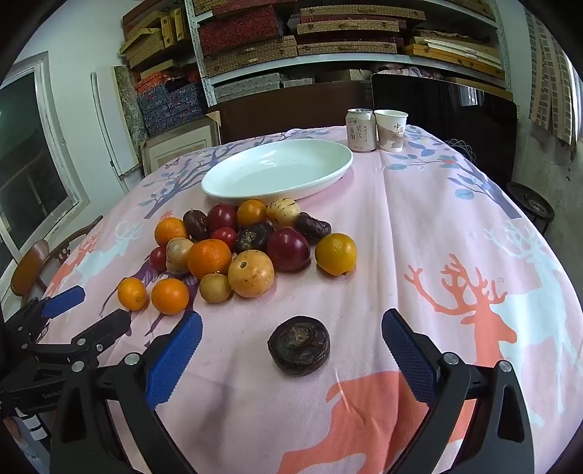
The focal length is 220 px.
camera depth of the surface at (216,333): 17.3 centimetres
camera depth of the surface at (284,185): 34.3 centimetres
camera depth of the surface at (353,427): 10.0 centimetres
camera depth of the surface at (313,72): 102.3 centimetres
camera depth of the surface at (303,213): 23.3 centimetres
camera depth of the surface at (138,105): 110.6 centimetres
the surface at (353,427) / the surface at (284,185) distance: 32.3 centimetres
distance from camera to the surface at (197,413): 11.8 centimetres
